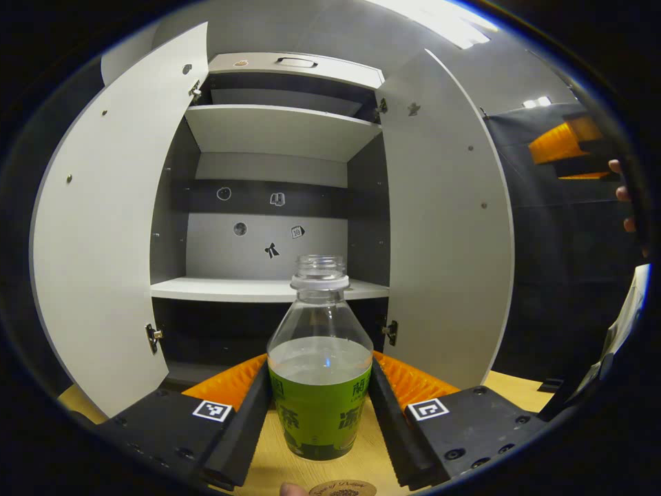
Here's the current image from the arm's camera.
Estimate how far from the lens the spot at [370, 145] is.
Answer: ~22.7 inches
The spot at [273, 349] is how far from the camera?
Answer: ~4.2 inches
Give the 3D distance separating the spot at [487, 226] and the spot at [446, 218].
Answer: ~3.2 inches
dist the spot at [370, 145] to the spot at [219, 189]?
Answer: ~18.9 inches
